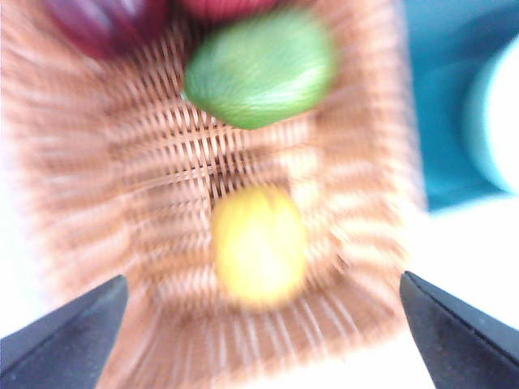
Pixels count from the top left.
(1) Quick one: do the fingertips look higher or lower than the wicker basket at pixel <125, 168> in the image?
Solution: Lower.
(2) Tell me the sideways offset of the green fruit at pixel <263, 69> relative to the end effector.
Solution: Left 0.2 centimetres.
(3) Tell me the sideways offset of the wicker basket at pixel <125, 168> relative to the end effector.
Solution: Left 9.6 centimetres.
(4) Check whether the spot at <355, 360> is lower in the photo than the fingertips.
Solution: Yes.
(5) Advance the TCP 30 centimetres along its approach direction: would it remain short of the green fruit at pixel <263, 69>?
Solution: No.
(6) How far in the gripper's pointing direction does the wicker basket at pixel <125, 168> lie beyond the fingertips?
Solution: About 13.6 centimetres.
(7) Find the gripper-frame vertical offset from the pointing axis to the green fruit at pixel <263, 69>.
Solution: Up 6.5 centimetres.
